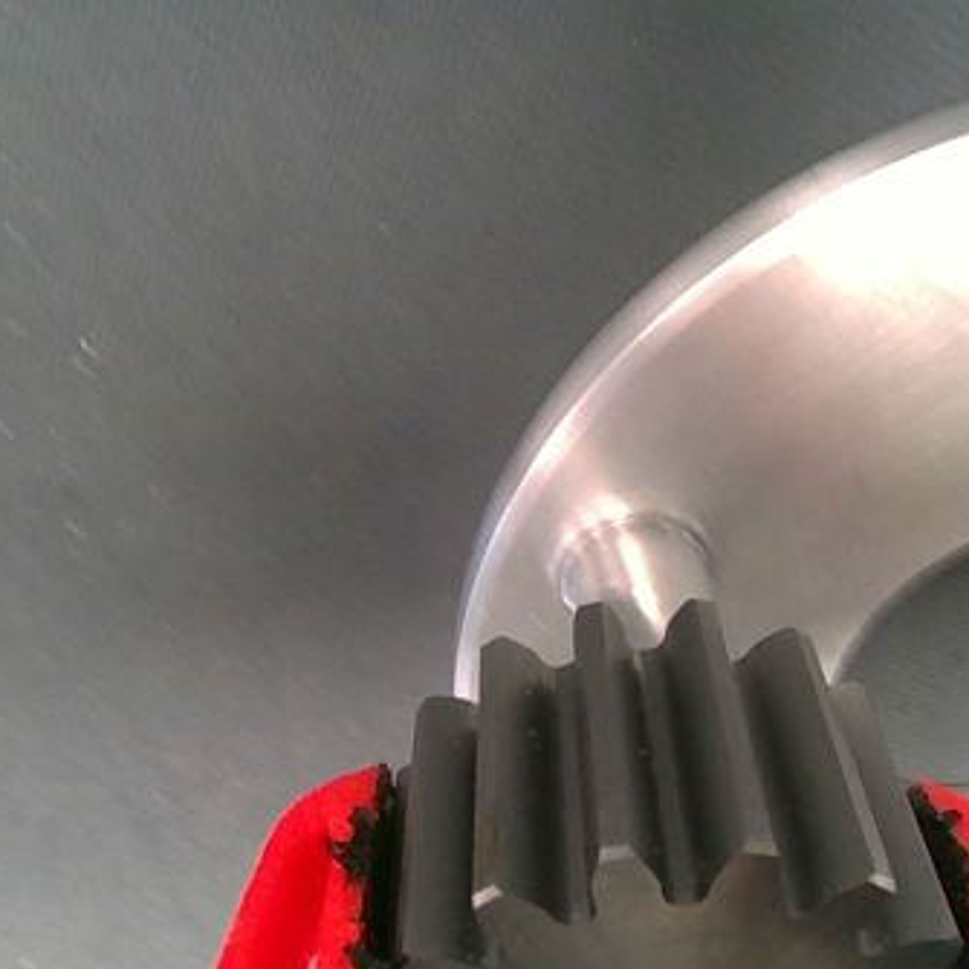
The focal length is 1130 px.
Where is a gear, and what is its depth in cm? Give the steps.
Location: (675, 924)
Endpoints: (400, 896), (944, 896)
Size in pixels = 944 - 400 = 544 px
True size ~ 3.7 cm
Depth = focal length * true size / size in pixels = 1130 * 3.7 / 544 = 7.7 cm
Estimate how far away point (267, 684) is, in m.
0.129
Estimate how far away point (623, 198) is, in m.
0.101
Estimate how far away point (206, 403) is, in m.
0.108
